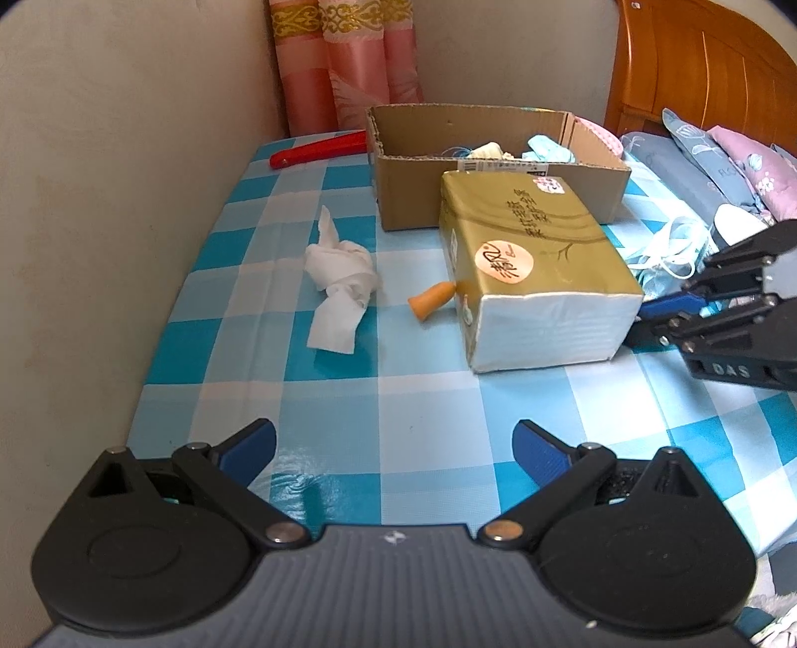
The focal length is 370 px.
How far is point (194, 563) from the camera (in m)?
0.046
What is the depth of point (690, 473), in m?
0.065
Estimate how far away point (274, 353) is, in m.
0.223
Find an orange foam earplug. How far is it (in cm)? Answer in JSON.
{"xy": [430, 300], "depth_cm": 22.5}
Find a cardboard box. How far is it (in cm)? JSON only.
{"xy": [546, 293], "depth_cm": 16.2}
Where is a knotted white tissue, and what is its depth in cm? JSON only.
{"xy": [338, 266], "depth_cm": 22.6}
